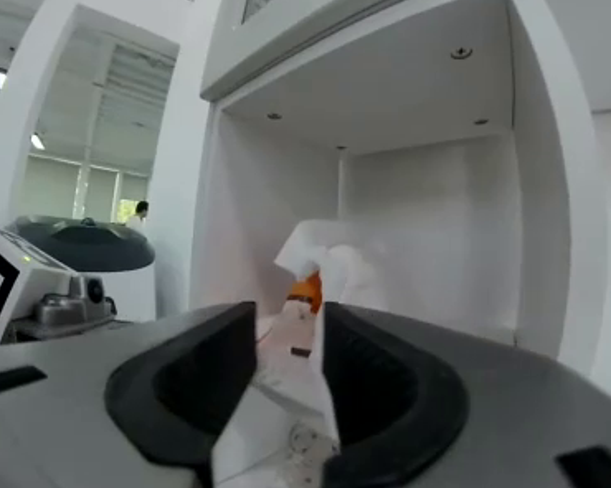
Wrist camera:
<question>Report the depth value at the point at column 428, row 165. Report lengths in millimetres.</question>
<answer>315mm</answer>
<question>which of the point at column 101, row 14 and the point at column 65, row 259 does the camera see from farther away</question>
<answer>the point at column 101, row 14</answer>
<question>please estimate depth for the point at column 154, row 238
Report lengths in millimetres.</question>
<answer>1199mm</answer>
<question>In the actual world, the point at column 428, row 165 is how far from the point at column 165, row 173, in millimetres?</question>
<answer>1257mm</answer>
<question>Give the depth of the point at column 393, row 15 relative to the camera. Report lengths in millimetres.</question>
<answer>102mm</answer>
